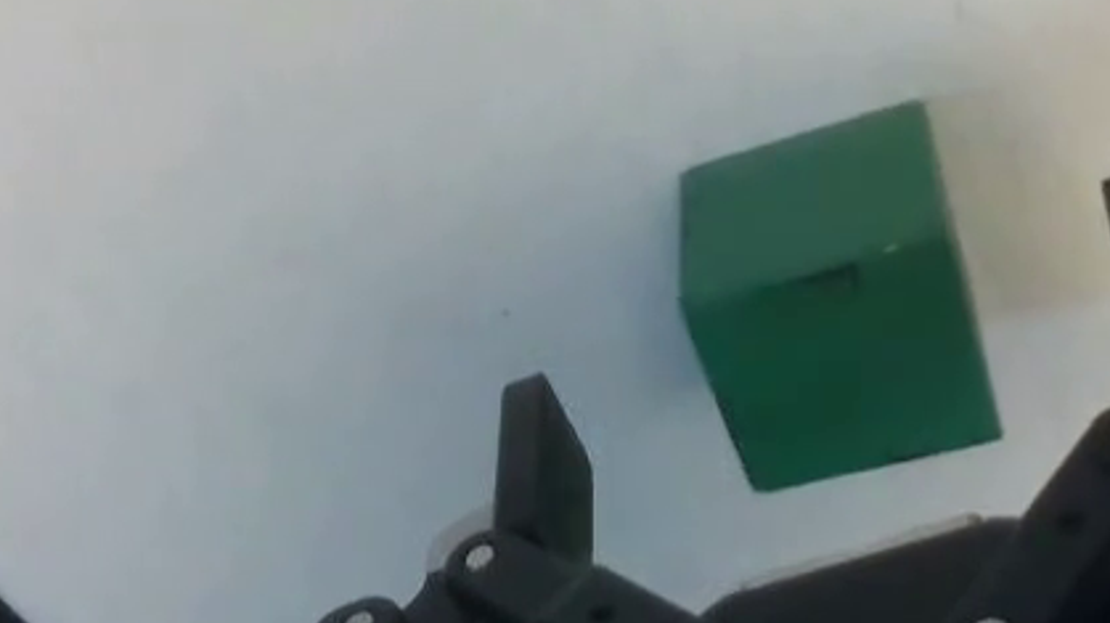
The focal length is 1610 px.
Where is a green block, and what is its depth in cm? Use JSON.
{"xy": [825, 290], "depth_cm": 28.8}
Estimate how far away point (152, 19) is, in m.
0.317
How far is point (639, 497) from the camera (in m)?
0.389
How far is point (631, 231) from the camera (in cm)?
34.0
